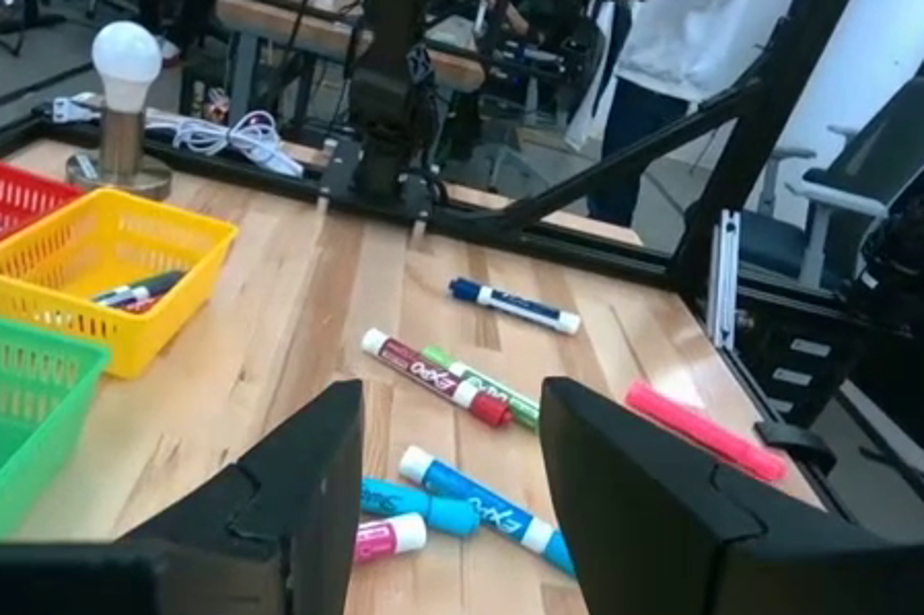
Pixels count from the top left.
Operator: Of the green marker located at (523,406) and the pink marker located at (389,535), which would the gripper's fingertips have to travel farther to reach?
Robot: green marker
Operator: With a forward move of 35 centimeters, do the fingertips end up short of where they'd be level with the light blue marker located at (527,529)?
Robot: no
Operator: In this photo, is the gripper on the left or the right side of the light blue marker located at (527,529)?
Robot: left
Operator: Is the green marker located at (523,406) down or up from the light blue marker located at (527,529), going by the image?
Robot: up
